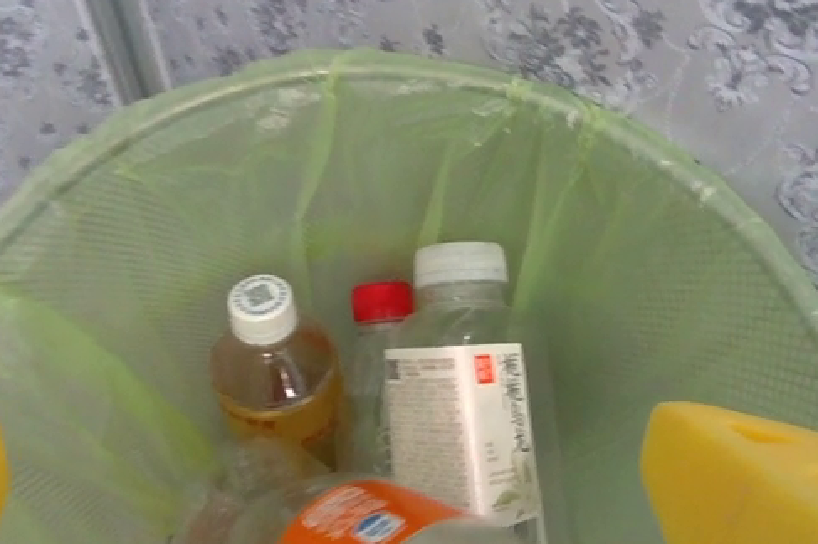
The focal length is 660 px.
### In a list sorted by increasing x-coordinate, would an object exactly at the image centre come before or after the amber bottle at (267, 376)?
after

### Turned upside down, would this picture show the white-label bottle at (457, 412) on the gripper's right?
no

